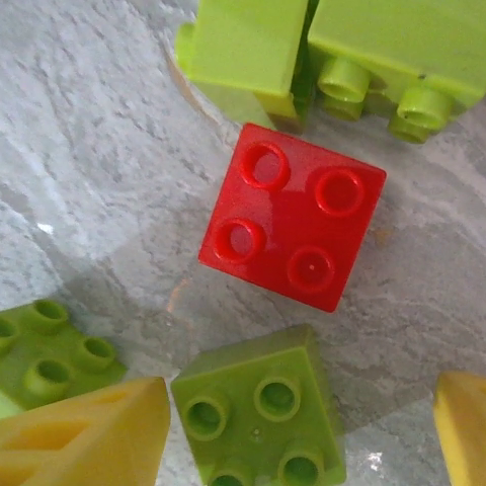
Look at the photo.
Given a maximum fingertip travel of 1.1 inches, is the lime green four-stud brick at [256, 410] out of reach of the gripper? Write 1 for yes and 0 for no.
0

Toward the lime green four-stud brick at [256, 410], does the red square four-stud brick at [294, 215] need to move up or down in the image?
Down.

